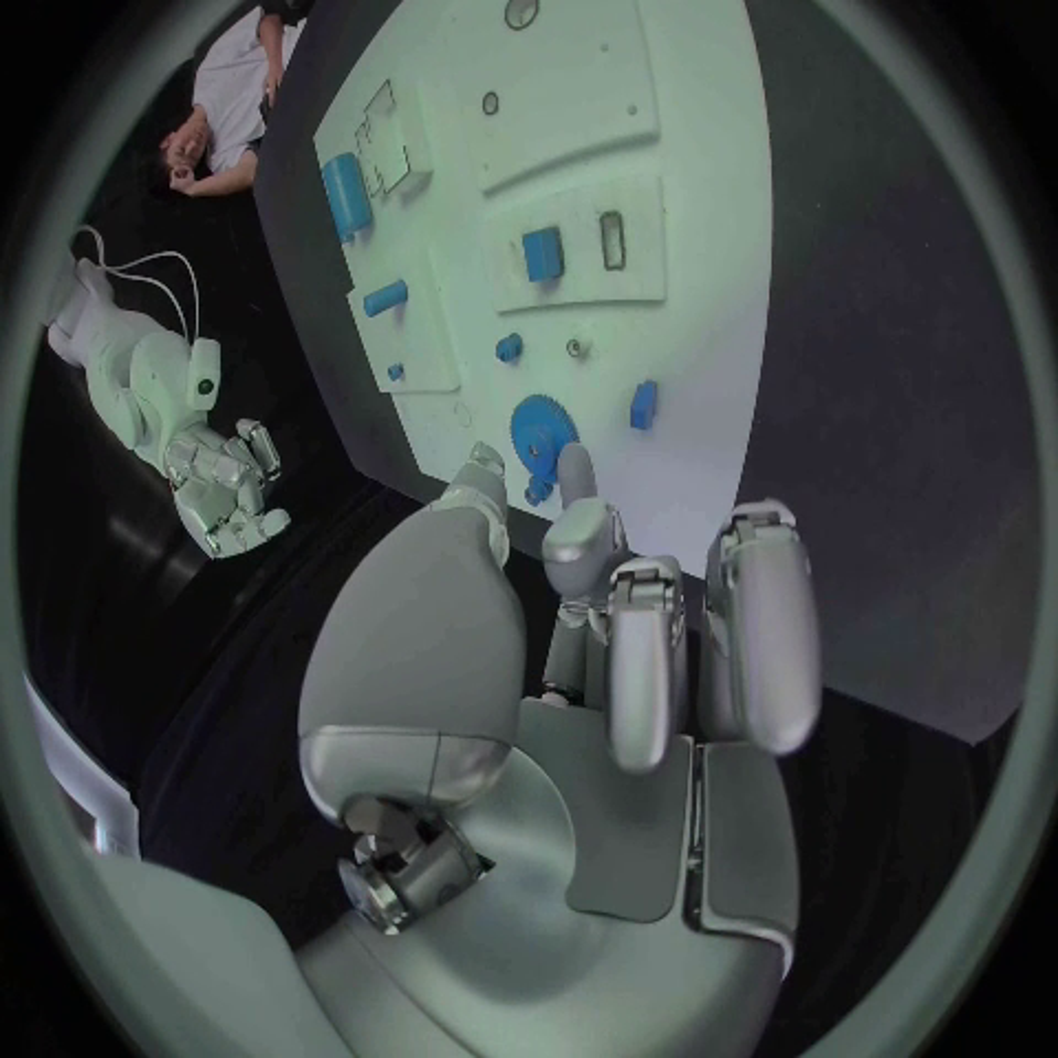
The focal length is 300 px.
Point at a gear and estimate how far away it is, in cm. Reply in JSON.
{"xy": [541, 428], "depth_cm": 21.6}
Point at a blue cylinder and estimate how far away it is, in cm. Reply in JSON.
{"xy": [391, 296], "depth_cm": 20.7}
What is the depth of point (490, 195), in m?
0.145
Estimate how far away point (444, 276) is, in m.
0.202
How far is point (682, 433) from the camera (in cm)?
16.9
